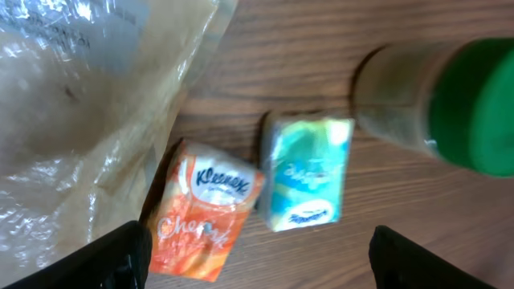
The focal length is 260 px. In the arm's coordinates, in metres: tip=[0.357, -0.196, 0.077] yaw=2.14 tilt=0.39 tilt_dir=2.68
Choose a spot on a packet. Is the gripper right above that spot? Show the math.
Packet: pixel (214, 184)
Where the gripper would land: (225, 184)
Gap right in the picture ~ -0.006 m
Gap up in the picture ~ 0.000 m
Picture right, in the arm's axes = (cos(yaw), sin(yaw)) = (cos(2.14), sin(2.14)) = (-0.539, 0.842)
Picture up, in the arm's axes = (-sin(yaw), cos(yaw)) = (-0.842, -0.539)
Move = gap right * picture right + gap up * picture up = -0.006 * (-0.539, 0.842) + 0.000 * (-0.842, -0.539) = (0.003, -0.005) m
New position = tip + move = (0.357, -0.196) + (0.003, -0.005) = (0.360, -0.201) m
Length of the move = sqrt(0.003**2 + (-0.005)**2) = 0.006 m
Lined up (within 0.02 m)? 0.006 < 0.02, so yes
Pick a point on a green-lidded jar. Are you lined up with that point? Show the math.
Green-lidded jar: pixel (434, 95)
Where the gripper would land: (225, 184)
Gap right in the picture ~ 0.096 m
Gap up in the picture ~ 0.049 m
Picture right, in the arm's axes = (cos(yaw), sin(yaw)) = (cos(2.14), sin(2.14)) = (-0.539, 0.842)
Picture up, in the arm's axes = (-sin(yaw), cos(yaw)) = (-0.842, -0.539)
Move = gap right * picture right + gap up * picture up = 0.096 * (-0.539, 0.842) + 0.049 * (-0.842, -0.539) = (-0.093, 0.054) m
New position = tip + move = (0.357, -0.196) + (-0.093, 0.054) = (0.264, -0.142) m
Length of the move = sqrt((-0.093)**2 + 0.054**2) = 0.108 m
Lined up (within 0.02 m)? 0.108 >= 0.02, so no
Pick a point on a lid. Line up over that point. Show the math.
Lid: pixel (471, 103)
Where the gripper would land: (225, 184)
Gap right in the picture ~ 0.100 m
Gap up in the picture ~ 0.047 m
Picture right, in the arm's axes = (cos(yaw), sin(yaw)) = (cos(2.14), sin(2.14)) = (-0.539, 0.842)
Picture up, in the arm's axes = (-sin(yaw), cos(yaw)) = (-0.842, -0.539)
Move = gap right * picture right + gap up * picture up = 0.100 * (-0.539, 0.842) + 0.047 * (-0.842, -0.539) = (-0.093, 0.059) m
New position = tip + move = (0.357, -0.196) + (-0.093, 0.059) = (0.264, -0.137) m
Length of the move = sqrt((-0.093)**2 + 0.059**2) = 0.110 m
Lined up to begin with (within 0.02 m)? 0.110 >= 0.02, so no
